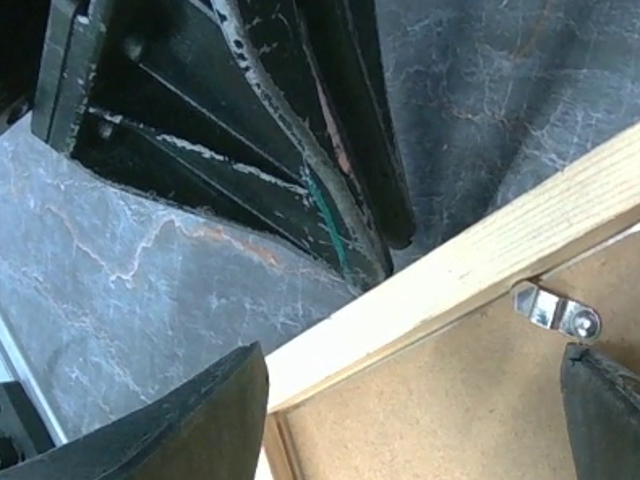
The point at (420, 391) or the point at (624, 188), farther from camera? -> The point at (420, 391) sits farther back.
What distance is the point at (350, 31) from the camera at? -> Depth: 5.9 in.
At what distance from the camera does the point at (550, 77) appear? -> I'd say 6.5 in.
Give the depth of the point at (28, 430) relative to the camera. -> I'd say 15.1 in.
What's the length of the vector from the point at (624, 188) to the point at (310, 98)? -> I'd say 2.5 in.
